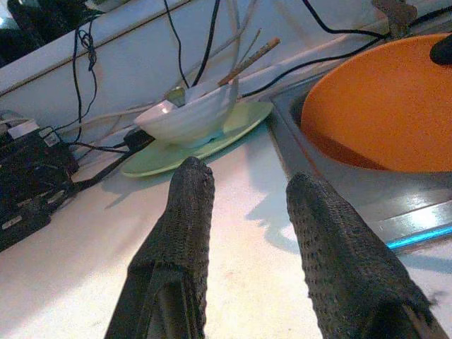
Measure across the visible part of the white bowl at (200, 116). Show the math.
Real span ≈ 11.4 cm
Edges: (148, 133), (232, 107)
Span in pixels = √((232 - 148)² + (133 - 107)²) = 88 px
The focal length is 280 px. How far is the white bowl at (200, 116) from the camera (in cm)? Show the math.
Depth = focal length · real span / span in pixels = 280 · 11.4 / 88 = 36.3 cm
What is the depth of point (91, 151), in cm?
59.2
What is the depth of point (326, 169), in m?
0.220
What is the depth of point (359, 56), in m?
0.282
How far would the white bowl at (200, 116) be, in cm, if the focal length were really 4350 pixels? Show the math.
Depth = focal length · real span / span in pixels = 4350 · 11.4 / 88 = 563.5 cm
